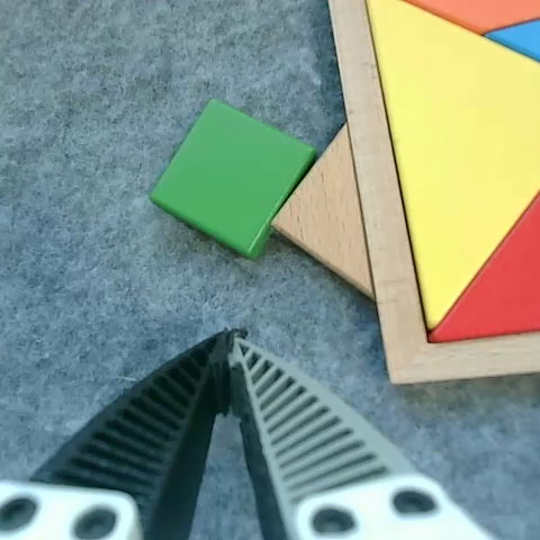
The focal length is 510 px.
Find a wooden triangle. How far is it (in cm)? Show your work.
Position in the image: (332, 221)
Opposite edges: (272, 224), (360, 211)
Apparent span = sqrt((360 - 272)^2 + (224 - 211)^2) = 89 px
Physical span: about 2.4 cm
Depth = focal length * physical span / apparent span = 510 * 2.4 / 89 = 13.8 cm
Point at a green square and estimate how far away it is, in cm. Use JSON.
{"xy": [234, 178], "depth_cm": 14.5}
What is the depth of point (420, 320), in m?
0.126
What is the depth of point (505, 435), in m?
0.126
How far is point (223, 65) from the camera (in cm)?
16.5
